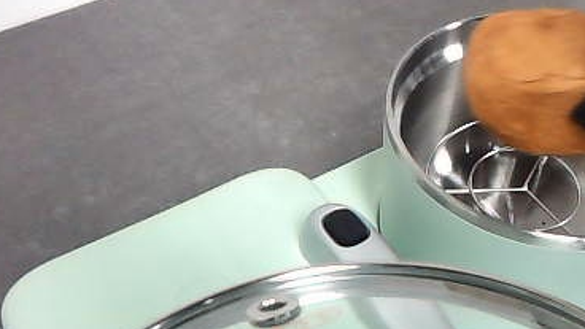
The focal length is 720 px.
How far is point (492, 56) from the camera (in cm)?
32.0
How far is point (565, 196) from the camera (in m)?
0.402
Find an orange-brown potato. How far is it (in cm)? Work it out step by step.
Position in the image: (531, 61)
Edge pixels: (567, 10), (567, 153)
Apparent size = 153 − 10 = 143 px
True size ≈ 6.5 cm
Depth = focal length × true size / apparent size = 720 × 6.5 / 143 = 32.7 cm
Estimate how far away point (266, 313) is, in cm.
18.0
